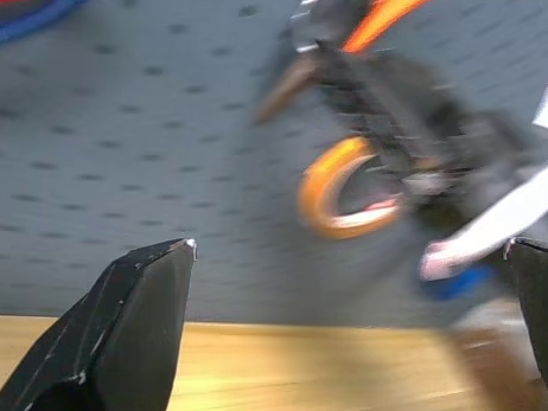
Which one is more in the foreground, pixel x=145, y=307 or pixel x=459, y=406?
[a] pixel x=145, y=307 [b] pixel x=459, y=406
a

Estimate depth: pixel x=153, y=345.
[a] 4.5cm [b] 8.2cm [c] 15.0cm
b

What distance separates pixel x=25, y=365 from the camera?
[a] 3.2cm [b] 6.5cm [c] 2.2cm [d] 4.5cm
b

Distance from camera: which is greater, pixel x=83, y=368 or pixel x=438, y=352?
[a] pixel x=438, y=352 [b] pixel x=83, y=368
a

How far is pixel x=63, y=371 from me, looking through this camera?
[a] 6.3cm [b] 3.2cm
a

